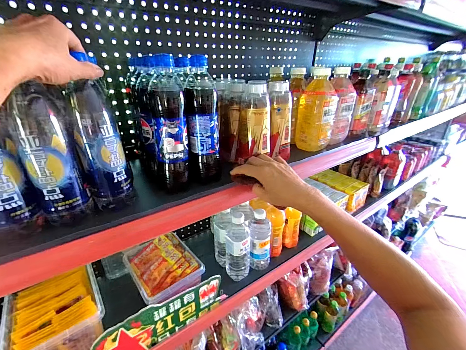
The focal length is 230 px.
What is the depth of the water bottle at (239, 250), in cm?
63.1
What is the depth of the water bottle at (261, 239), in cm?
66.4
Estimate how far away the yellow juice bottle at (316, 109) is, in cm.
60.9
